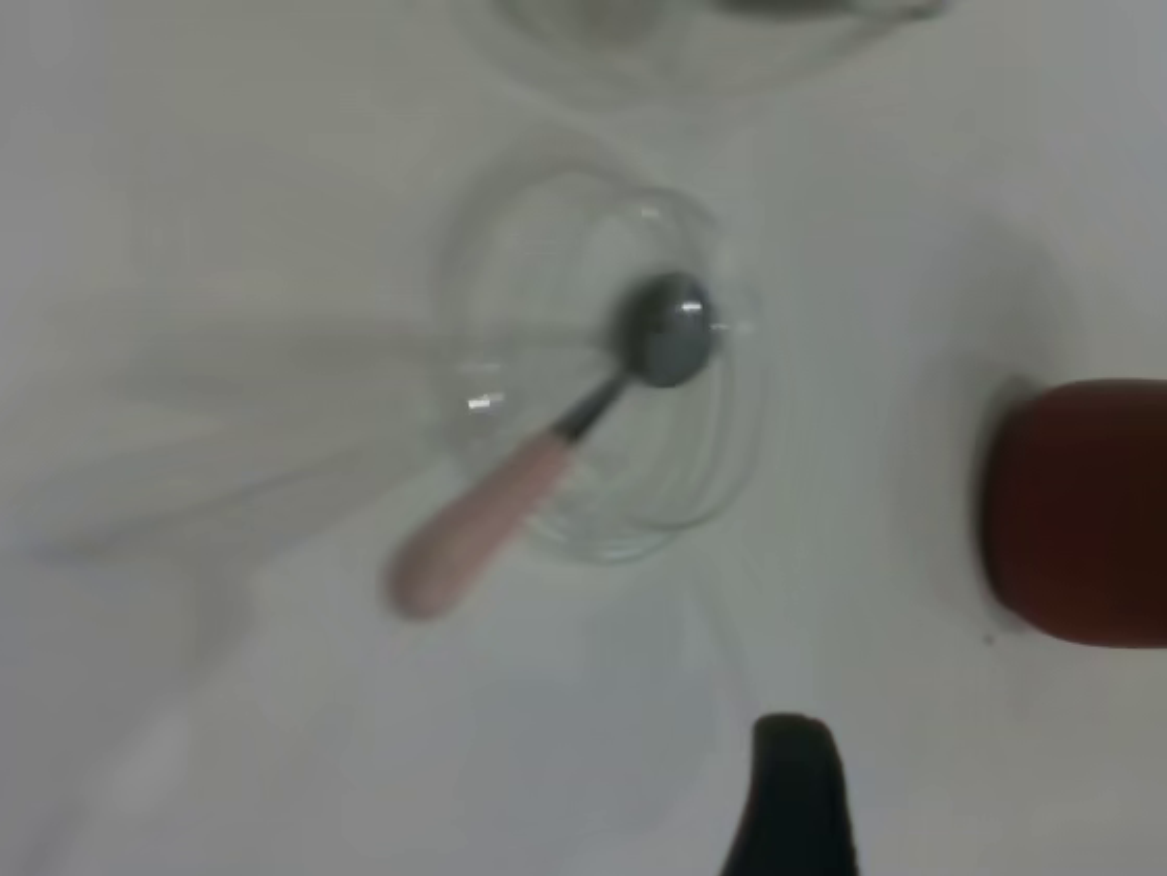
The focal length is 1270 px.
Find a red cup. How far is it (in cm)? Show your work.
Position in the image: (1145, 520)
Endpoints: (1145, 380), (1145, 647)
Apparent size = 647 - 380 = 267 px
True size ~ 8.9 cm
Depth = focal length * true size / apparent size = 1270 * 8.9 / 267 = 42.3 cm
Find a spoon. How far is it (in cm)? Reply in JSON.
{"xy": [663, 332], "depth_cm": 30.6}
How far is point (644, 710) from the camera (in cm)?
30.9
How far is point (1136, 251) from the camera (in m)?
0.538
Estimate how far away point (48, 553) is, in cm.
20.1
